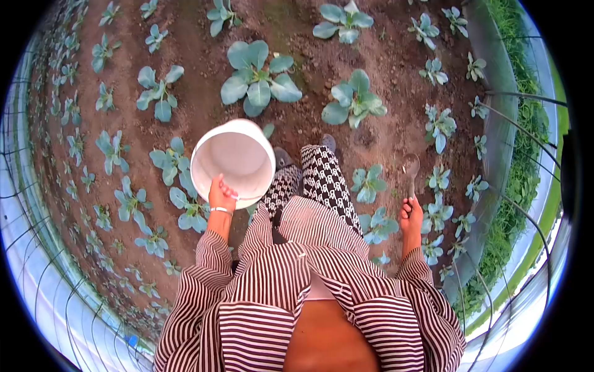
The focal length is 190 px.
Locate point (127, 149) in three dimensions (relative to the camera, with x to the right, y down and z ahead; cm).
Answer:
(-123.6, -21.7, 108.1)

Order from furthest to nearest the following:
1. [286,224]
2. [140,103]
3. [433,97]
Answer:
[433,97] → [140,103] → [286,224]

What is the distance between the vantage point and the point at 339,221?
1.609 ft

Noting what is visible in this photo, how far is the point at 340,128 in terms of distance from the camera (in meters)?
1.12

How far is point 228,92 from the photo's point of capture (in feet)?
2.97

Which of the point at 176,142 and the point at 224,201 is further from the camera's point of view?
the point at 176,142

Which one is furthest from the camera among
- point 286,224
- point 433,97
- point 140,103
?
point 433,97

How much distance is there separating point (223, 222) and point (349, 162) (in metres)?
0.97

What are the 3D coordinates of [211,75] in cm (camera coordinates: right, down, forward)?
(-48.9, -66.2, 104.4)

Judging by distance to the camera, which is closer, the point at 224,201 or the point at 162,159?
the point at 224,201

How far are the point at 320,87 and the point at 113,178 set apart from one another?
6.279ft

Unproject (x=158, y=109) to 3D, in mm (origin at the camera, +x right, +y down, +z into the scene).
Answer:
(-821, -432, 958)

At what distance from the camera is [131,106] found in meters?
1.01

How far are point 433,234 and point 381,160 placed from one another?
1.05 m

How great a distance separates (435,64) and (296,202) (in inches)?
50.26

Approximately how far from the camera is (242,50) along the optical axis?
823 mm

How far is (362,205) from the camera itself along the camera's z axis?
4.224ft

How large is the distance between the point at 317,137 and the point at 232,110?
560 millimetres

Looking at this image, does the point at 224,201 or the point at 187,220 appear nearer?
the point at 224,201

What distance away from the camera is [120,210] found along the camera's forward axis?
3.580ft

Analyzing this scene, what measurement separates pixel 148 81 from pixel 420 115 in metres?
1.82

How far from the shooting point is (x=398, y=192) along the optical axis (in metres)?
1.31

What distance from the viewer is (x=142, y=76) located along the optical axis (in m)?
0.81
